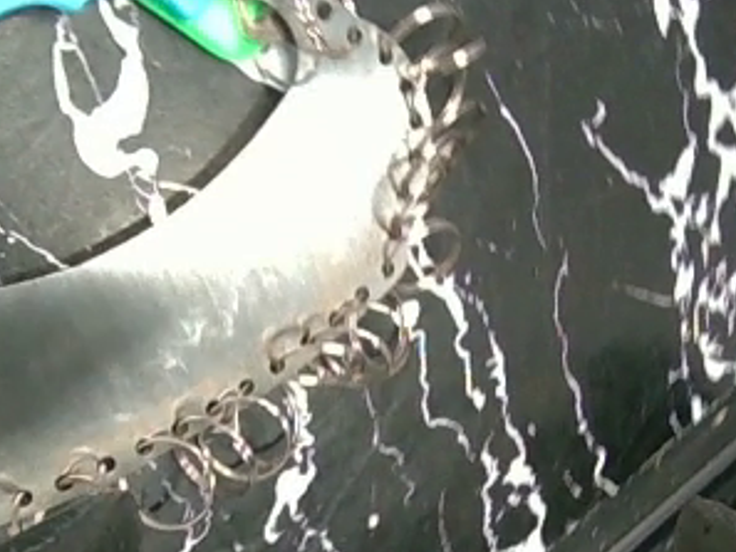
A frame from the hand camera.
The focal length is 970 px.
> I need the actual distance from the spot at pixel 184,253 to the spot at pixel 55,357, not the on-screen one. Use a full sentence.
The vector from the spot at pixel 184,253 to the spot at pixel 55,357 has a length of 1.5 in.
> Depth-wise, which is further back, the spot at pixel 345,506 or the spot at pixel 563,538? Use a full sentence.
When the spot at pixel 345,506 and the spot at pixel 563,538 are compared by camera distance, the farther is the spot at pixel 563,538.
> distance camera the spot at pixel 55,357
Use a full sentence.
The spot at pixel 55,357 has a depth from the camera of 8.5 in.
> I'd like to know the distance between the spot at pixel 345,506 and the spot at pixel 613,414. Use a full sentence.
In the real scene, the spot at pixel 345,506 and the spot at pixel 613,414 are separated by 4.1 in, point to point.
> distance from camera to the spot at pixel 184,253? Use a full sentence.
Relative to the camera, the spot at pixel 184,253 sits at a depth of 9.0 in.
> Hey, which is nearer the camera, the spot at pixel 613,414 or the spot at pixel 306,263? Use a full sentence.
Depth-wise, of the spot at pixel 613,414 and the spot at pixel 306,263, the nearer is the spot at pixel 306,263.
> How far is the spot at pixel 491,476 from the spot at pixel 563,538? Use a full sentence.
From the spot at pixel 491,476 to the spot at pixel 563,538 it is 1.7 in.
